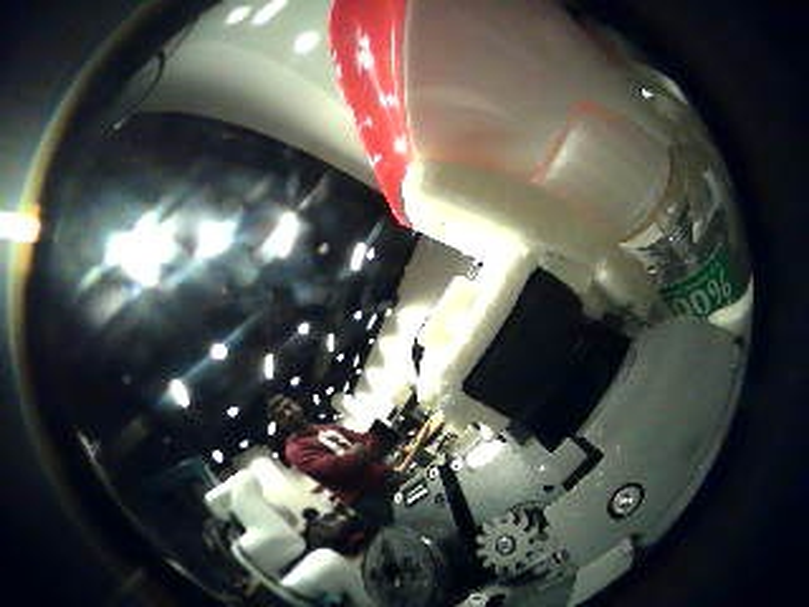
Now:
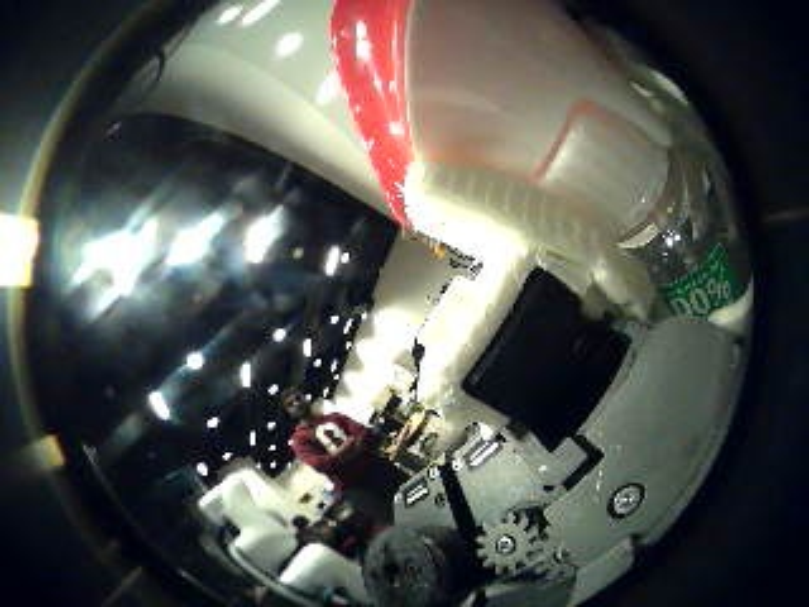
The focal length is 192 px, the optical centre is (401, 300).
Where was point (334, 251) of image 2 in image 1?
[360, 248]
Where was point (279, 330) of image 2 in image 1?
[302, 324]
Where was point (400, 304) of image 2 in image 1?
[424, 302]
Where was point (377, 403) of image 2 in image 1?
[398, 400]
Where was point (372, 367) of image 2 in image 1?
[394, 364]
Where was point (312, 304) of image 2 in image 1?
[336, 300]
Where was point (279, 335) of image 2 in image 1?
[302, 329]
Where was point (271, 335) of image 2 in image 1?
[294, 329]
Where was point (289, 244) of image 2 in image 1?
[314, 240]
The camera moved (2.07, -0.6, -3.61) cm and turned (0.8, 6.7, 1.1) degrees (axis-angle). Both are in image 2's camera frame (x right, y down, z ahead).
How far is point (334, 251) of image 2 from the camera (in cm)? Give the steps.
Same point in image 1: (360, 248)
Lens distortion: small
With the camera's turn undone = (360, 248) rotated by (-0.8, -6.7, -1.1) degrees = (335, 250)
Disparity in x = 335 − 334 = 1 px, too small to triangulate
Depth ≈ 425.0 cm
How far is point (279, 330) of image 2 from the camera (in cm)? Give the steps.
Same point in image 1: (302, 324)
Lens distortion: too large to triangulate
Depth ≈ 364.5 cm
